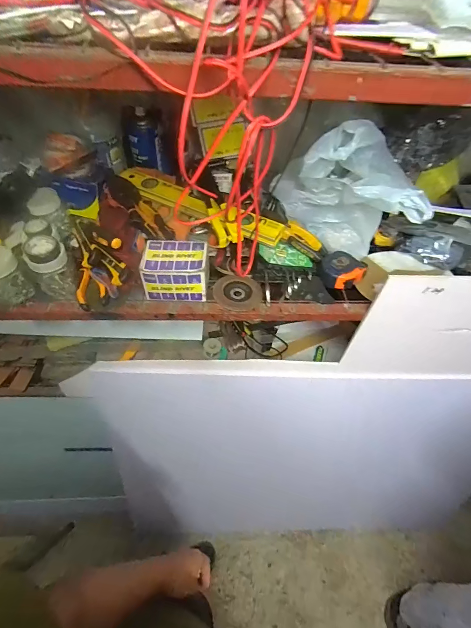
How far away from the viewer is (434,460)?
123.9cm

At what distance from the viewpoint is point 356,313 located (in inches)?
24.52

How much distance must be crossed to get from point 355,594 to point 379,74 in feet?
5.23

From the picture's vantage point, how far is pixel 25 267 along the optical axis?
1.891 ft

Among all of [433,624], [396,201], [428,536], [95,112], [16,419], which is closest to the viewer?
[396,201]

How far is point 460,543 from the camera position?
1.23m

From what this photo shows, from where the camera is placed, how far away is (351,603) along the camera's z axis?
1.19 meters

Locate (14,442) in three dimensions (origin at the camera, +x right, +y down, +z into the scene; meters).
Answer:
(-0.958, 0.555, 1.395)

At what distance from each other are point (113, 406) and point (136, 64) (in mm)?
1532

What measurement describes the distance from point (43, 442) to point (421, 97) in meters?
1.75

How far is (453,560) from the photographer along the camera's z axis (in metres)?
1.23

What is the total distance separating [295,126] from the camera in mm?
773

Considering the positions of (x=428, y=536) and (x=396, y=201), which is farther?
(x=428, y=536)

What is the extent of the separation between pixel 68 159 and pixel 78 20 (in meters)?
0.41

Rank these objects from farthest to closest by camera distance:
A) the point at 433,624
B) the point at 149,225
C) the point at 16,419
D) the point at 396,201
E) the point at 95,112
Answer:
the point at 16,419, the point at 433,624, the point at 95,112, the point at 149,225, the point at 396,201

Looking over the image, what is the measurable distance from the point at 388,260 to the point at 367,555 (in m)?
1.23

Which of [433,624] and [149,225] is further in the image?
[433,624]

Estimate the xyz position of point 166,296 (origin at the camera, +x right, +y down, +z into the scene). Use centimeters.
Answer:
(-12.9, -3.2, 60.1)

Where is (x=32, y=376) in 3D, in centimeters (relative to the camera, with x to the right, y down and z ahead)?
(-55.2, 17.0, 87.4)

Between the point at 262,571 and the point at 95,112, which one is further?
the point at 262,571

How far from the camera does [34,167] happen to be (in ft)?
2.25

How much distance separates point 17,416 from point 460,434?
5.833 feet

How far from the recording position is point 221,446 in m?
1.56
